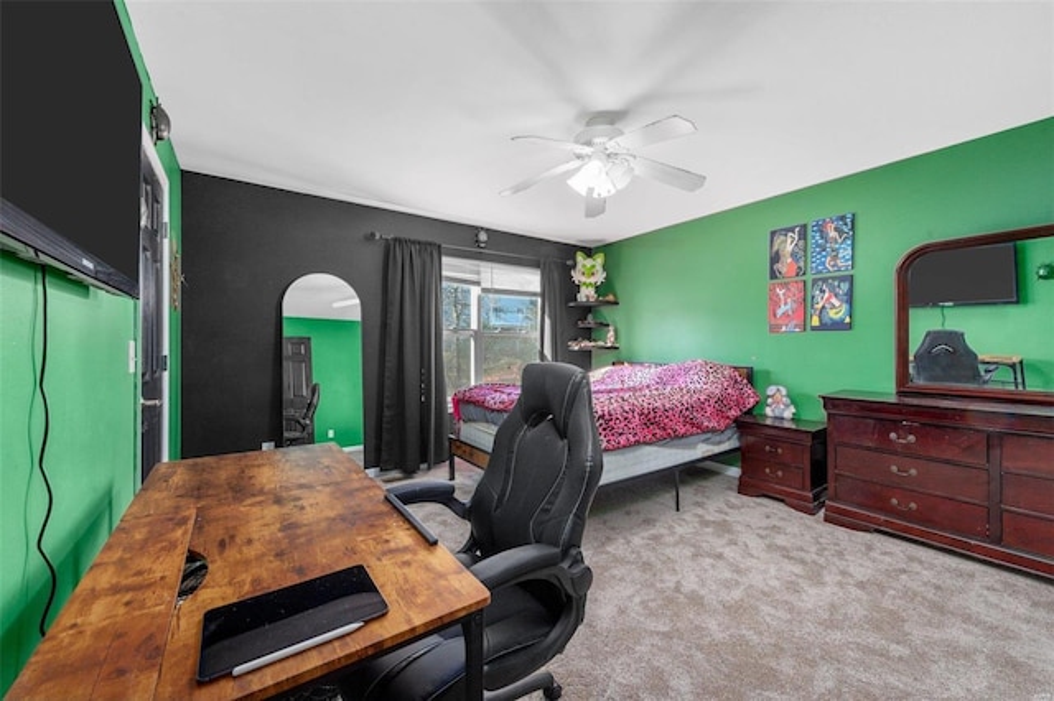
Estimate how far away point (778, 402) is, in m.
3.631
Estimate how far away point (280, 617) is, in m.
0.718
